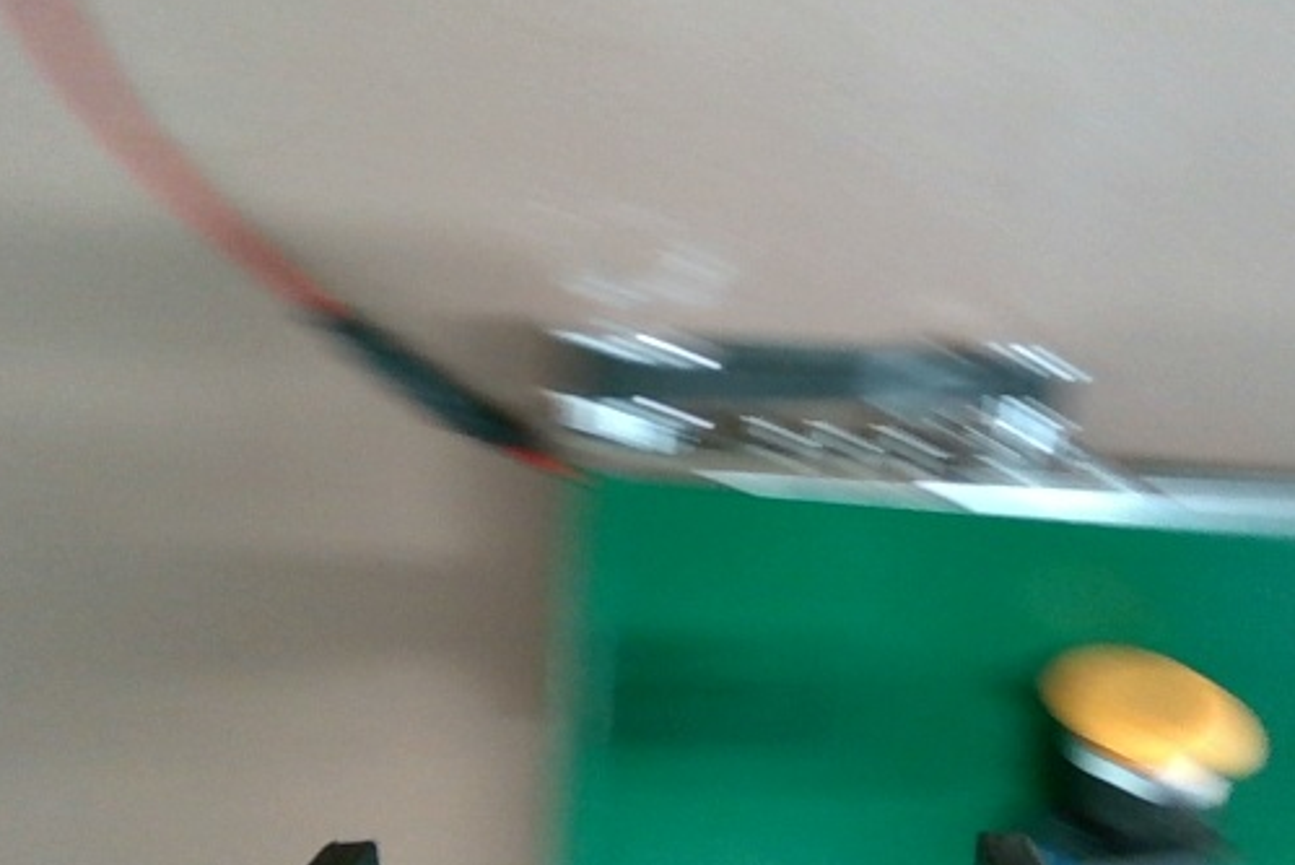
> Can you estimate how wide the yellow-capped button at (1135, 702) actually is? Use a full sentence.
Side to side, the width of the yellow-capped button at (1135, 702) is about 2.6 centimeters.
